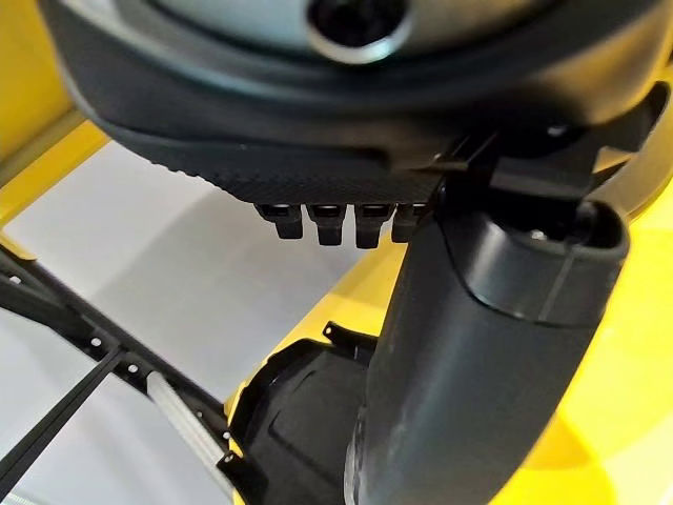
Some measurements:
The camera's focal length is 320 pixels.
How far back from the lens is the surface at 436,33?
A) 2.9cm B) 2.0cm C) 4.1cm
C
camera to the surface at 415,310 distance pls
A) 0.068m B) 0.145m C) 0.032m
A
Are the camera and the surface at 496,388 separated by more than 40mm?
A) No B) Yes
B
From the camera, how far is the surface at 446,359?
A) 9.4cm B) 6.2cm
B
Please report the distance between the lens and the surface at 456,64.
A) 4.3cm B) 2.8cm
A
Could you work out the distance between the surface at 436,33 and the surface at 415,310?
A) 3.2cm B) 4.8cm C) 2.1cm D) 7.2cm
B
